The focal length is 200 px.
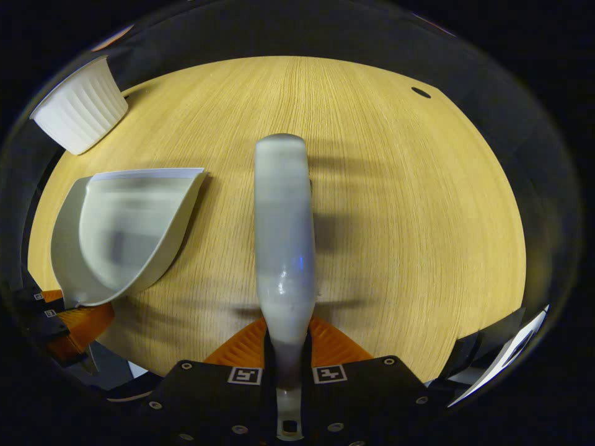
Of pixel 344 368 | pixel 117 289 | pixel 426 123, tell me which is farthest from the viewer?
pixel 426 123

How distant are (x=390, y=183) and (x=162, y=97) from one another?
398 millimetres

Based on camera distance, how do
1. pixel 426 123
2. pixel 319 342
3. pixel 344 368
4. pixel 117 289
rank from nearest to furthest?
pixel 344 368 → pixel 319 342 → pixel 117 289 → pixel 426 123

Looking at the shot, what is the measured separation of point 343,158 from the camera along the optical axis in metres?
0.200

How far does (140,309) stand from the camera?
0.455ft

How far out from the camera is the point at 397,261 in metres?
0.170

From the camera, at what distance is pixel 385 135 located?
215 millimetres

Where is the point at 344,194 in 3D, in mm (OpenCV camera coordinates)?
(46, -31, 187)

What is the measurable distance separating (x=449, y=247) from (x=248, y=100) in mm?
334

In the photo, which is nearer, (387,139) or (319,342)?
(319,342)

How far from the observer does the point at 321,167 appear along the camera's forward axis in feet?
0.640

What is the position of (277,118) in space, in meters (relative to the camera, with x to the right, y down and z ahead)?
(-0.021, -0.145, 0.211)

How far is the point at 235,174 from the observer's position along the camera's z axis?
187 millimetres

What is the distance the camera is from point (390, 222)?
18.0 centimetres

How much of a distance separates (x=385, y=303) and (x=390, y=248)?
59 mm

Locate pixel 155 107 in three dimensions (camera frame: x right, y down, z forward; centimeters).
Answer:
(-23.0, -22.6, 21.2)

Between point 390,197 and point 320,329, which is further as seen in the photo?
point 390,197

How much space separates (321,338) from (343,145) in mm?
210

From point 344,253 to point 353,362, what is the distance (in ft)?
0.365

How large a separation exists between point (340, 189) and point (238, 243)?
11.2cm

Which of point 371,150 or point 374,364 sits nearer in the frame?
point 374,364

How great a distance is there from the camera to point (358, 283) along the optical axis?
163mm

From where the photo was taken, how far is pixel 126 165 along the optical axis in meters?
0.179
